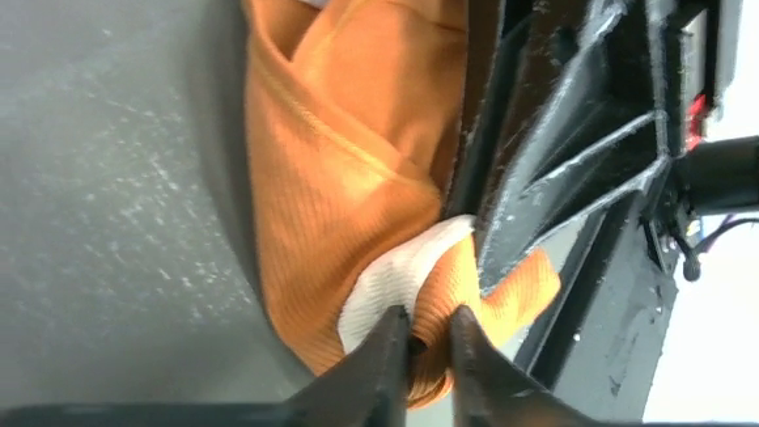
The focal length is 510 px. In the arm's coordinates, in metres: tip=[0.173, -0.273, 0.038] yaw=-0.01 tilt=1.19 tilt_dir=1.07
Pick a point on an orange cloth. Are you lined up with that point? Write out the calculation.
Orange cloth: at (353, 97)
Going straight down, the gripper lands at: (361, 316)
Gap right in the picture ≈ -0.018 m
Gap up in the picture ≈ 0.065 m
Picture right, in the arm's axes = (cos(yaw), sin(yaw)) = (cos(-0.01), sin(-0.01)) = (1.000, -0.010)
Picture up, in the arm's axes = (-sin(yaw), cos(yaw)) = (0.010, 1.000)
Move = gap right * picture right + gap up * picture up = -0.018 * (1.000, -0.010) + 0.065 * (0.010, 1.000) = (-0.017, 0.065) m
Target = tip + move = (0.173, -0.273) + (-0.017, 0.065) = (0.156, -0.208) m
Length of the move = sqrt((-0.017)^2 + 0.065^2) = 0.067 m
Lined up (within 0.02 m)? 0.067 >= 0.02, so no
